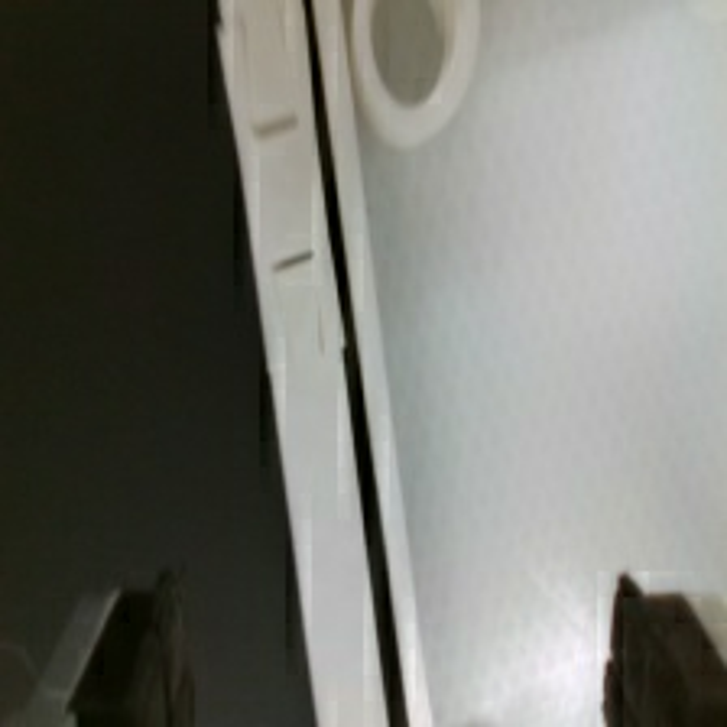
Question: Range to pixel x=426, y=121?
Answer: 14.8 cm

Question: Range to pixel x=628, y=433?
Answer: 17.9 cm

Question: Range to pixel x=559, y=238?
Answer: 17.0 cm

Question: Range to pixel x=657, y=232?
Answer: 17.2 cm

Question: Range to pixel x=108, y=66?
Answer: 15.4 cm

